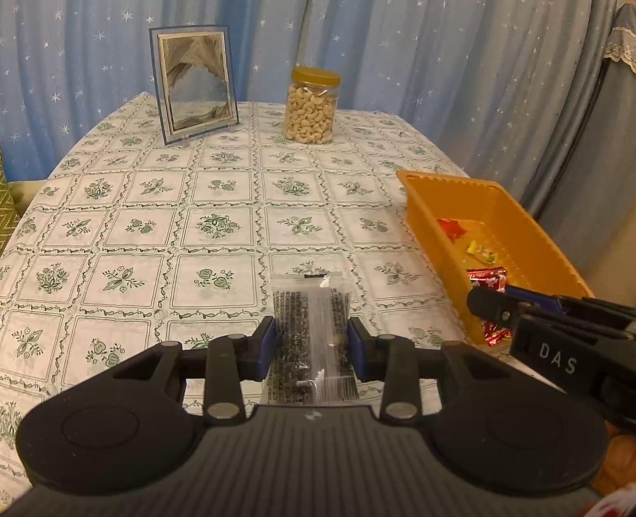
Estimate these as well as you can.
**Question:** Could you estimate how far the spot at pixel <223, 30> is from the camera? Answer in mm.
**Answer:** 444 millimetres.

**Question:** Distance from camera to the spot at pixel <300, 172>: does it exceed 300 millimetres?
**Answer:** Yes.

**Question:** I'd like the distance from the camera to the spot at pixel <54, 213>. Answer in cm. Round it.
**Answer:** 31 centimetres.

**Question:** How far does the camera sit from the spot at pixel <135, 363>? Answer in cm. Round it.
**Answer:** 8 centimetres.

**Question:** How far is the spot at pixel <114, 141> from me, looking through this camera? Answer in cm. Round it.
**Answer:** 47 centimetres.

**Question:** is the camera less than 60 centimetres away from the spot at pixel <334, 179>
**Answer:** Yes.

